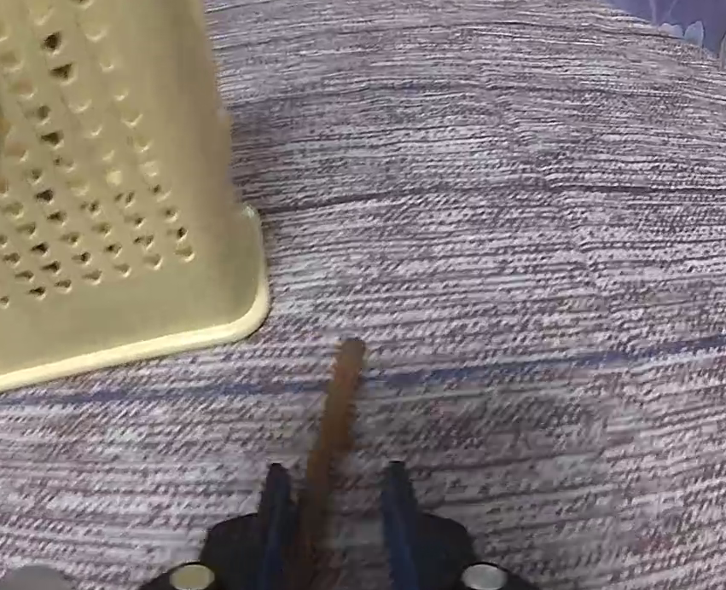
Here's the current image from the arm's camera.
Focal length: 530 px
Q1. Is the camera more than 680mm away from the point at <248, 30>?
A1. no

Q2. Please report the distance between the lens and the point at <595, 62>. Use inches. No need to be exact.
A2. about 11in

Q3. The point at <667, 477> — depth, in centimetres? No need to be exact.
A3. about 12cm

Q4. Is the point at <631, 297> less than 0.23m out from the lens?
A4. yes

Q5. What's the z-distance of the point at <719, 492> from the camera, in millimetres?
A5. about 116mm

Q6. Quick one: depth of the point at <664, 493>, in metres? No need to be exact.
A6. about 0.12m

